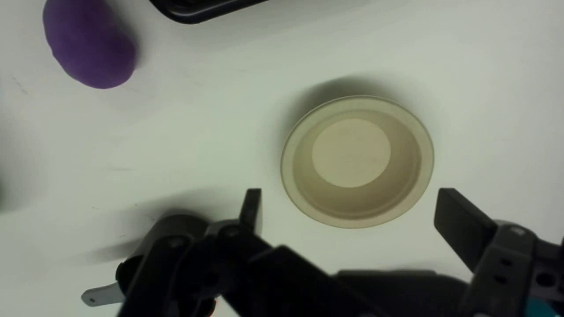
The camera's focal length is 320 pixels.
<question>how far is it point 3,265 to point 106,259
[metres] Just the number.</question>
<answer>0.168</answer>
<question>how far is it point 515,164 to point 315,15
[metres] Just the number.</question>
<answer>0.281</answer>
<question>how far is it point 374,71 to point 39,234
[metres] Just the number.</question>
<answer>0.492</answer>
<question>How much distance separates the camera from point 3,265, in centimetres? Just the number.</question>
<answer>48.6</answer>
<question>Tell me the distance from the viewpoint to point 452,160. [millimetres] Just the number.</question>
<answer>370</answer>
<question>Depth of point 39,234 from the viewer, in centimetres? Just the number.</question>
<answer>45.3</answer>
